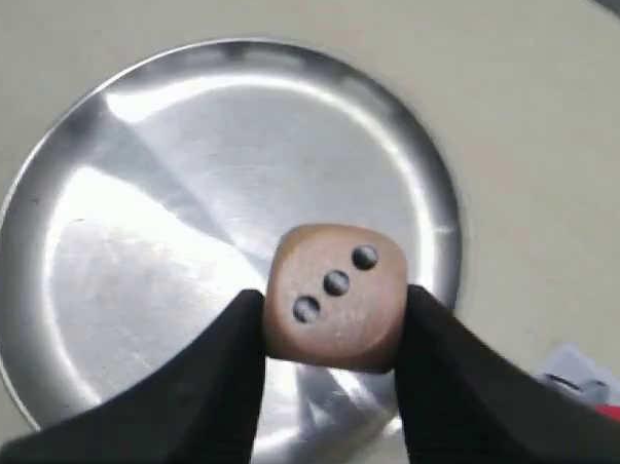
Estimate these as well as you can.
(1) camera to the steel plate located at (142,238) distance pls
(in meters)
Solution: About 0.288 m from the camera.
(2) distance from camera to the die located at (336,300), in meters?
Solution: About 0.105 m from the camera.
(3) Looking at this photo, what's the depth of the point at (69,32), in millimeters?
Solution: 324 mm or so.
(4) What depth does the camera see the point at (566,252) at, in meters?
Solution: It's about 0.299 m away.
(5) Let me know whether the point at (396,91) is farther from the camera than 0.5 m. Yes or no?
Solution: no
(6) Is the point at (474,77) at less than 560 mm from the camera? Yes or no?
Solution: yes
